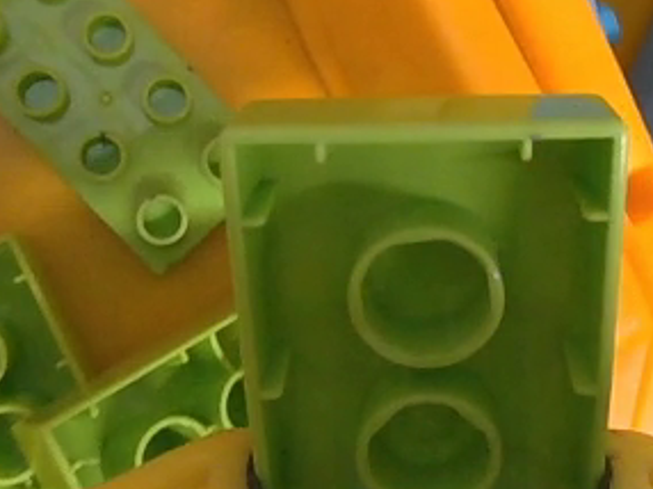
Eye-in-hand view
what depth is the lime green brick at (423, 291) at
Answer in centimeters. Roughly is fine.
8

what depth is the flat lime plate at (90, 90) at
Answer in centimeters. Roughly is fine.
17

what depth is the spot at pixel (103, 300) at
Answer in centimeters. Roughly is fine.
18

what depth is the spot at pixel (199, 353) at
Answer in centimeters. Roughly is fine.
16

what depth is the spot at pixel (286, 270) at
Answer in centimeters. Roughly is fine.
8

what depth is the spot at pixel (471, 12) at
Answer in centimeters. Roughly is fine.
11

